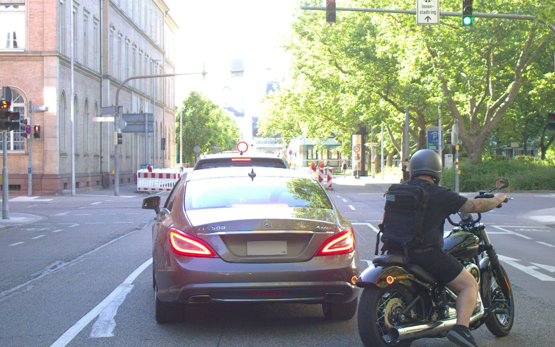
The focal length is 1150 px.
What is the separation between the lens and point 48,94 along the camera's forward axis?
48.4 metres

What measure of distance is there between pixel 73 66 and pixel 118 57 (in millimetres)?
11159

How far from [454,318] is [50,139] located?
4103 cm

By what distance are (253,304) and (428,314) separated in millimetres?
1468

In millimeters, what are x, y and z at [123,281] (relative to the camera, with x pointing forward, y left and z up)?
(14541, 1955, -1359)

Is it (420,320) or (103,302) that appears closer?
(420,320)

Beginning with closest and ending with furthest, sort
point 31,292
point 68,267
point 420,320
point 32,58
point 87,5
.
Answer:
point 420,320 → point 31,292 → point 68,267 → point 32,58 → point 87,5

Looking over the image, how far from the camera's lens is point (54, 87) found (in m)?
48.3

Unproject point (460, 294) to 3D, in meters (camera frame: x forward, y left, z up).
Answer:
(8.80, -1.41, -0.92)

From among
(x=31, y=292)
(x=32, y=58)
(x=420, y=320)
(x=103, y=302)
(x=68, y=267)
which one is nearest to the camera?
(x=420, y=320)

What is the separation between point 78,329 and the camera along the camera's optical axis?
10505 millimetres

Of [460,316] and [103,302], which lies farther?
[103,302]

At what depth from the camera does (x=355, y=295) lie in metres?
8.68

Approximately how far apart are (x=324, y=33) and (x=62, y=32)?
94.0 feet

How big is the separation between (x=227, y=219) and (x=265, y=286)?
2.21 ft

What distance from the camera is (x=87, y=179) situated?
53377 millimetres

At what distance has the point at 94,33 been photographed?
55.2 m

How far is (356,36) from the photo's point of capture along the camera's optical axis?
75176 mm

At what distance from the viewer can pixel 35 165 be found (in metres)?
48.5

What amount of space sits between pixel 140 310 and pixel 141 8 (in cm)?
6110

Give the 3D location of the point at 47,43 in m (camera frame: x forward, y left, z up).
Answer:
(48.35, 9.69, 5.43)

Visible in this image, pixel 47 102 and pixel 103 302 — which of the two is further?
pixel 47 102

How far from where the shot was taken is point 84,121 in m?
48.8
